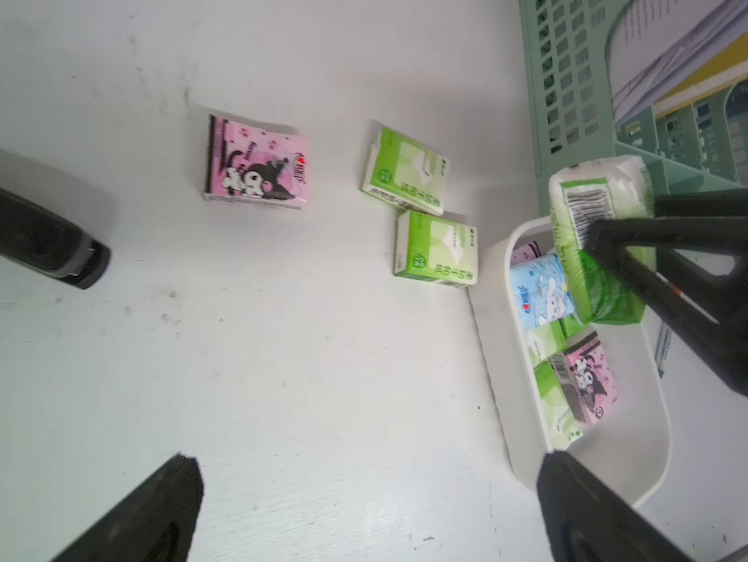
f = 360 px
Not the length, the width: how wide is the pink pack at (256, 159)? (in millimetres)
69 millimetres or so.
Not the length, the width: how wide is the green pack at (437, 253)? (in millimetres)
53 millimetres or so.
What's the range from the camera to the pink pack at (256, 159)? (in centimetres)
26.1 centimetres from the camera.
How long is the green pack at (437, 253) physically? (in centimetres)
Best guess, 7.6 centimetres.
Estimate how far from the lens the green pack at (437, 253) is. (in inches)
12.3 inches, roughly.
